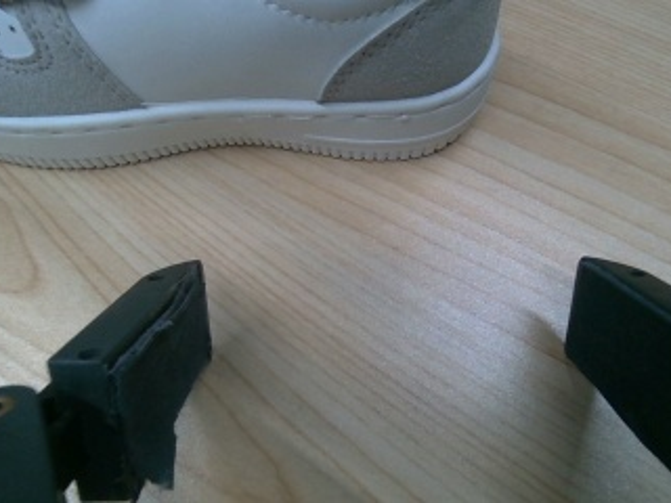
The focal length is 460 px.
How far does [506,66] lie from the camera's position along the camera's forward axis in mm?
146

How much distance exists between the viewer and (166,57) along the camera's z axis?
0.100 meters

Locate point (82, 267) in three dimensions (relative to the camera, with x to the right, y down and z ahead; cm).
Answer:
(-6.3, 0.4, 11.4)

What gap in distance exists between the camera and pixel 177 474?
3.59 inches

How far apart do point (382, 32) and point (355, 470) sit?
8.9 cm

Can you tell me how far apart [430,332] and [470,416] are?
20 millimetres

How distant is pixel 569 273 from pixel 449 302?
31mm

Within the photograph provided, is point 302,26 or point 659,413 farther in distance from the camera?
point 302,26

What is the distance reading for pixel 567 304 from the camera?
106mm

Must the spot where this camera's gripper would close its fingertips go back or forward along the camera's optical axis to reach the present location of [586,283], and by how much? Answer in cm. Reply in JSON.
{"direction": "back", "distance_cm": 3.1}

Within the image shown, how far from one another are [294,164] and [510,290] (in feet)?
0.218

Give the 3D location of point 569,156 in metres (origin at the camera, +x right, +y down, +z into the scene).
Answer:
(0.067, -0.027, 0.127)

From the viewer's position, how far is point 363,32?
0.092 meters

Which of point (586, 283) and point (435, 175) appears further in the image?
point (435, 175)

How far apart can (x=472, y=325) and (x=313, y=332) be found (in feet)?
0.121

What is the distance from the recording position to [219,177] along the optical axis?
4.99 inches

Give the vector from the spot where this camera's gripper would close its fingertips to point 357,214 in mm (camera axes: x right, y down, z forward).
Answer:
(-6, -18, 7)

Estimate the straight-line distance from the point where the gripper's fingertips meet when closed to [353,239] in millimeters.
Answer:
14

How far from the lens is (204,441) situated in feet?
0.308

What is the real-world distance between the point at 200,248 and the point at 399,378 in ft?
0.192

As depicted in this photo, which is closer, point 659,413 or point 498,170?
point 659,413

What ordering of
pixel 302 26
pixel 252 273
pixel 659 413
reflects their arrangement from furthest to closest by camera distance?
pixel 252 273 → pixel 302 26 → pixel 659 413

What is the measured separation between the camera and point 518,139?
13.1 cm

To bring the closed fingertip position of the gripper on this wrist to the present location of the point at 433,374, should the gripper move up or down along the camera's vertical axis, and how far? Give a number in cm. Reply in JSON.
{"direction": "down", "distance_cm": 1.8}

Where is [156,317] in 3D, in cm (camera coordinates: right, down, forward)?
(-2.8, 1.0, 7.1)

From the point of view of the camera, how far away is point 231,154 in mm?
131

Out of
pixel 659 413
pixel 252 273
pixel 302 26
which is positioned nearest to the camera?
pixel 659 413
